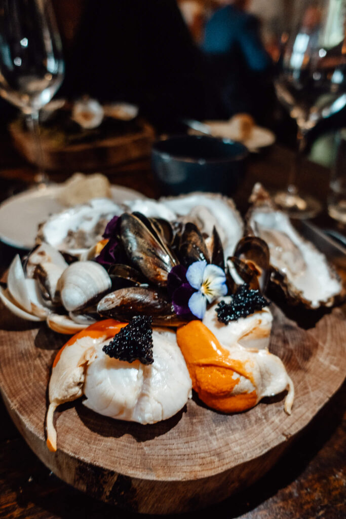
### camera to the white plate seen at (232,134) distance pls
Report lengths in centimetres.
~74.2 centimetres

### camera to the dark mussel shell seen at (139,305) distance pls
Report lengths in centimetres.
~30.3 centimetres

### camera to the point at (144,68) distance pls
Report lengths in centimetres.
~107.5 centimetres

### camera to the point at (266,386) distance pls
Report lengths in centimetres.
~29.7 centimetres

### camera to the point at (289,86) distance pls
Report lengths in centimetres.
~58.0 centimetres

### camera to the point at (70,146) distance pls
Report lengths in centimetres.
~65.0 centimetres

